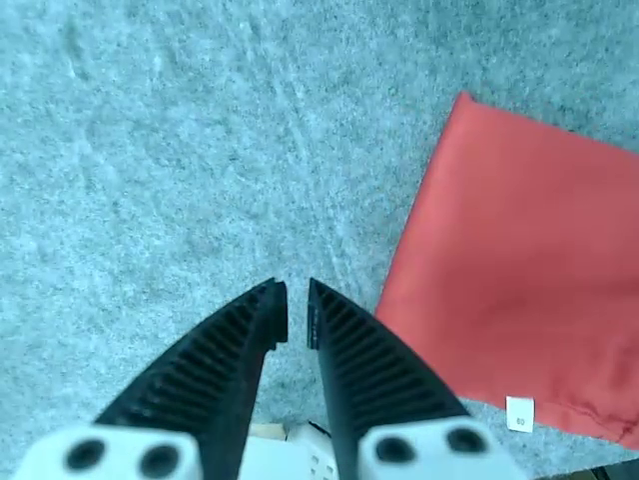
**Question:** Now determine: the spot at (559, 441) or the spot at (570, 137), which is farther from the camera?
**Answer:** The spot at (559, 441)

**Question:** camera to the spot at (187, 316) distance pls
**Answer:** Roughly 0.243 meters

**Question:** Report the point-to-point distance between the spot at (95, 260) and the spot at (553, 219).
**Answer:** Roughly 0.222 meters

